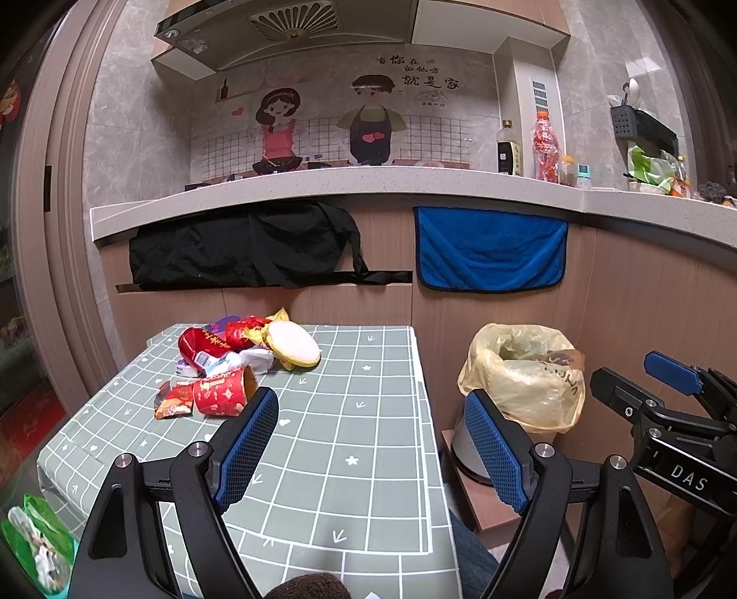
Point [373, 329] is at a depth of 58.3 centimeters.
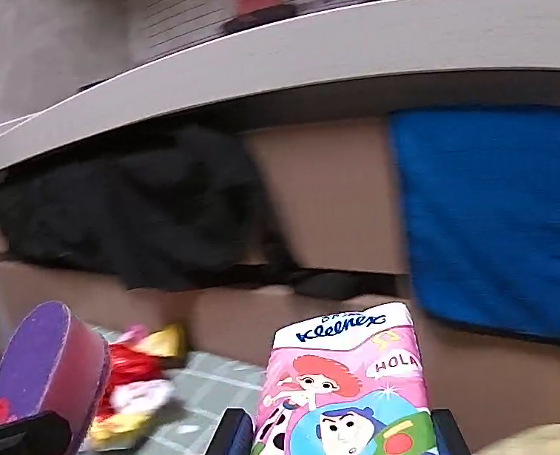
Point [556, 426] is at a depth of 29.0 centimeters.
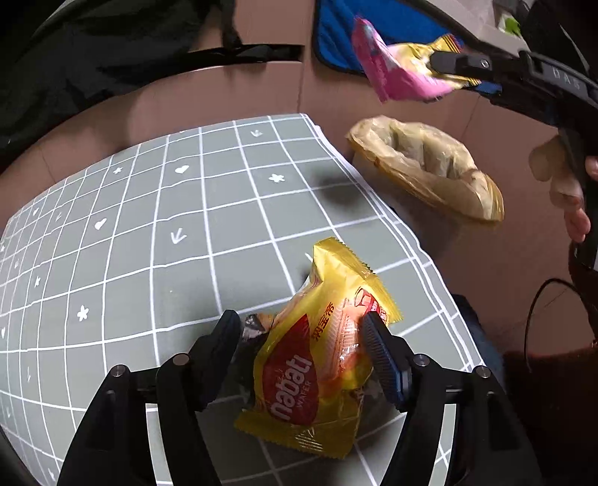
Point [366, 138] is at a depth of 27.9 centimeters.
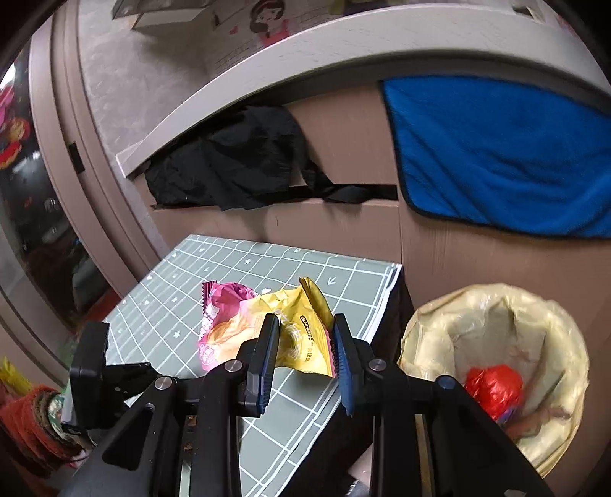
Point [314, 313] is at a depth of 11.3 centimeters.
